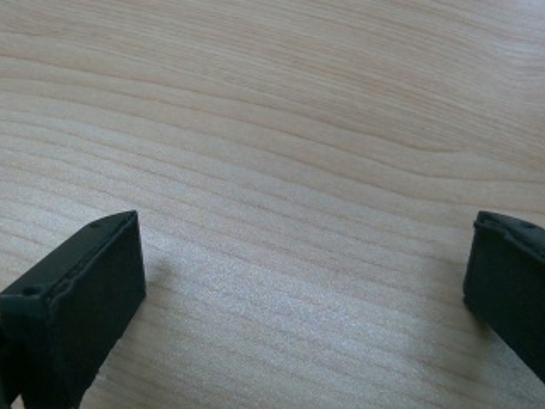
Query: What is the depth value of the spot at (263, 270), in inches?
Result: 4.0
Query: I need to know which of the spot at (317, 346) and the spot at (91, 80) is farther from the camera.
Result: spot at (91, 80)
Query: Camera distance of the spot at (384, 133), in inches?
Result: 4.9
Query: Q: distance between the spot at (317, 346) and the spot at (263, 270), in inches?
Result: 1.0
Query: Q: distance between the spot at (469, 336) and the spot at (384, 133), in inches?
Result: 2.6
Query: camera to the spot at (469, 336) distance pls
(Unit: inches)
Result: 3.7
